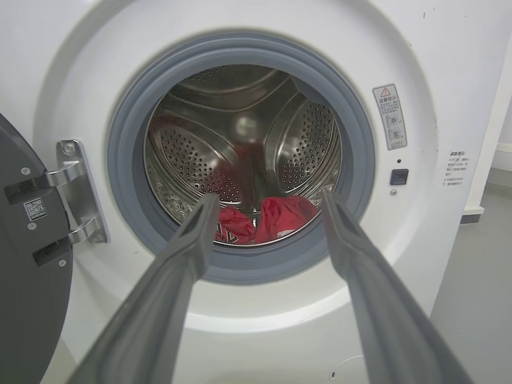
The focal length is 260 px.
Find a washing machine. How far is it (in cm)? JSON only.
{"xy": [123, 107], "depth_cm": 29.4}
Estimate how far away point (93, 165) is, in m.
0.32
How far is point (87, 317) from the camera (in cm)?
38.6
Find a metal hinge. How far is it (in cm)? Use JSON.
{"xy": [71, 177], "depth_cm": 29.9}
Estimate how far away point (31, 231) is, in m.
0.26
